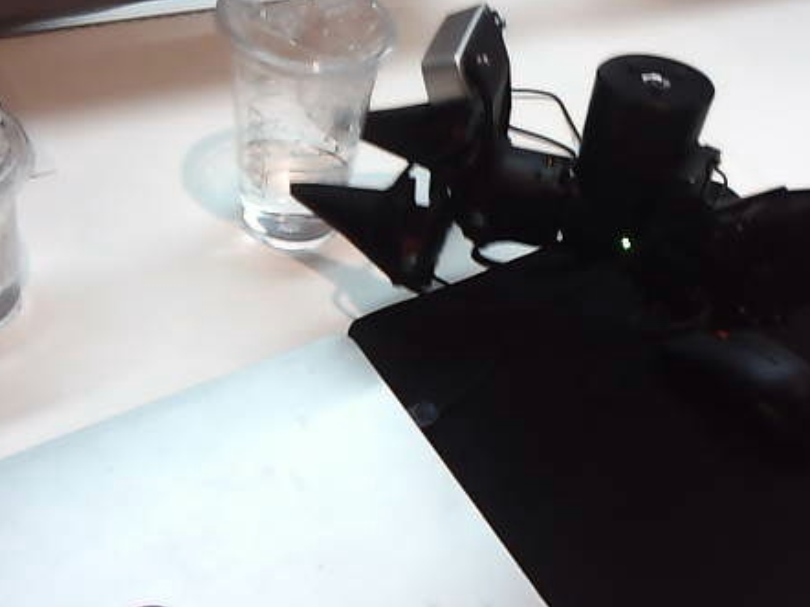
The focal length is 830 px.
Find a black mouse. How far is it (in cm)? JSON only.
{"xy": [739, 371], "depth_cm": 50.6}
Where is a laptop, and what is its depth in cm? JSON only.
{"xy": [132, 585], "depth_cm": 35.9}
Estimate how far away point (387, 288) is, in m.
0.532
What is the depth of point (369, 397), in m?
0.449
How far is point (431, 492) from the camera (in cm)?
41.9
